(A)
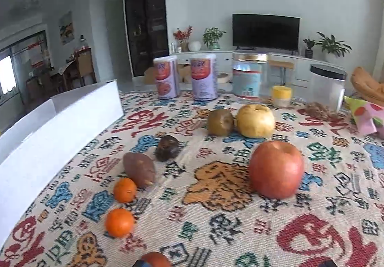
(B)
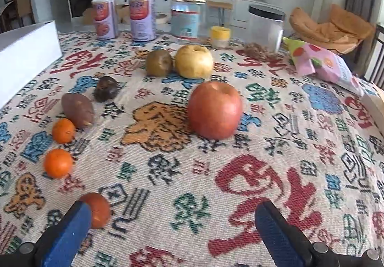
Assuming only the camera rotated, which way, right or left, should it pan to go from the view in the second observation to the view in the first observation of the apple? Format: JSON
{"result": "left"}
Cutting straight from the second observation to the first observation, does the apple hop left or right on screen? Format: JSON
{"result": "right"}
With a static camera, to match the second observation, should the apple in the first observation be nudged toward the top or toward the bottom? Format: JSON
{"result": "toward the top"}
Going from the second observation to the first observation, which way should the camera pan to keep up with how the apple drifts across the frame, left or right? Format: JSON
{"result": "right"}
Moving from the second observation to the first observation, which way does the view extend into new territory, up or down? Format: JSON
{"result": "up"}
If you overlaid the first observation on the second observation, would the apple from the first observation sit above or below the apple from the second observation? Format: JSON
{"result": "below"}
